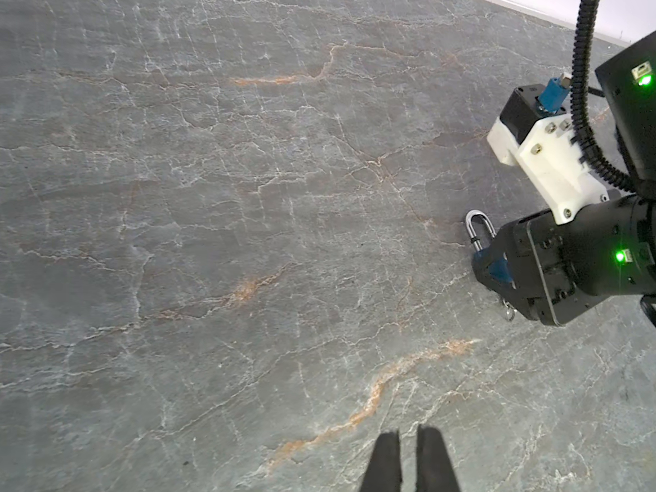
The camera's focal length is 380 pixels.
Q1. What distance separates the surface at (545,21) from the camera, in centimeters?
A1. Around 47.9 cm.

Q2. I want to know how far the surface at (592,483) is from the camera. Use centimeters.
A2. 27.6 cm from the camera.

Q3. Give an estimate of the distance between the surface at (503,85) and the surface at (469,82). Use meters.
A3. Somewhere around 0.048 m.

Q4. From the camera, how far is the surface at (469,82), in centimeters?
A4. It's 40.1 cm away.

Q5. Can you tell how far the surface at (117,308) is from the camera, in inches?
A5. Estimated at 10.3 in.

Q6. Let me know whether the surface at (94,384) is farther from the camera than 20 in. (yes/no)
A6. no

